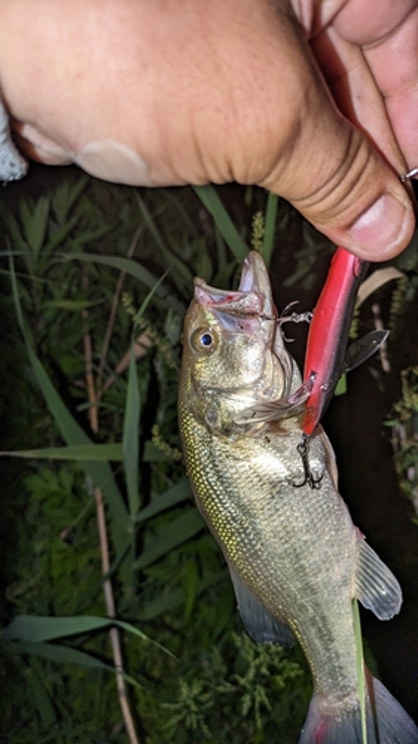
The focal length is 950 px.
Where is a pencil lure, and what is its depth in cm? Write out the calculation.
Position in the image: (335, 335)
Edges: (311, 433), (351, 253)
Size in the image = sqrt((351 - 311)**2 + (433 - 253)**2) = 184 px
Physical size ~ 6.6 cm
Depth = focal length * physical size / size in the image = 950 * 6.6 / 184 = 34.1 cm
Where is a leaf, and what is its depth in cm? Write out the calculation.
Position in the image: (78, 439)
Edges: (12, 264), (125, 579)
Size in the image = sqrt((125 - 12)**2 + (579 - 264)**2) = 335 px
Physical size ~ 18.8 cm
Depth = focal length * physical size / size in the image = 950 * 18.8 / 335 = 53.3 cm
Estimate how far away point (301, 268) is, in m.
0.569
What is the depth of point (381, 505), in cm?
54.7
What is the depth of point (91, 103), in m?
0.330
